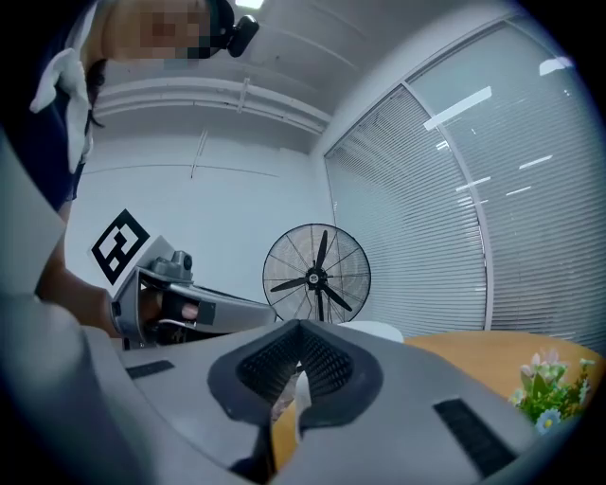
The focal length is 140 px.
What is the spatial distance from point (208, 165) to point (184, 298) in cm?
153.0

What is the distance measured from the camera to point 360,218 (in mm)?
1102

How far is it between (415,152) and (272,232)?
1.255m

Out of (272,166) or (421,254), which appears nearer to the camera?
(421,254)

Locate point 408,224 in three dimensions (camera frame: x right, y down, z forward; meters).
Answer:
(0.644, -0.124, 0.758)

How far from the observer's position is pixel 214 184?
1.124 metres

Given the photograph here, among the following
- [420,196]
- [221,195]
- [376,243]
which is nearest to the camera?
[420,196]

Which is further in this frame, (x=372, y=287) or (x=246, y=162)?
(x=246, y=162)

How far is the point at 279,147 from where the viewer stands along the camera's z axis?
1.537 metres

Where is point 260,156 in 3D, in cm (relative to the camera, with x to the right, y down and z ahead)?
(-46.8, -96.2, 139.7)

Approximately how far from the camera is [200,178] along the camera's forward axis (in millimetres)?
1068

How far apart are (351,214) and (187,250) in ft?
4.528

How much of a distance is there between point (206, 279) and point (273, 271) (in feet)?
1.752

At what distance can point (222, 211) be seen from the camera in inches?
44.03

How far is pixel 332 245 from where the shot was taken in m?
0.971

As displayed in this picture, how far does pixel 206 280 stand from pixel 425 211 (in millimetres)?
1546

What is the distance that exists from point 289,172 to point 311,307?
139.2 cm

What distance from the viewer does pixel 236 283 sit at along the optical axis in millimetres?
1057

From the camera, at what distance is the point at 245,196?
4.070 ft

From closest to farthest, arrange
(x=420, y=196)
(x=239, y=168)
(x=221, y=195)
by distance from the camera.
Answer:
(x=420, y=196), (x=221, y=195), (x=239, y=168)

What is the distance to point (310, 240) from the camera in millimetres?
992

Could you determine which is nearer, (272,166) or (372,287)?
(372,287)

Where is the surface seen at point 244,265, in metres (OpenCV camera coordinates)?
(-0.481, 0.177, 1.117)
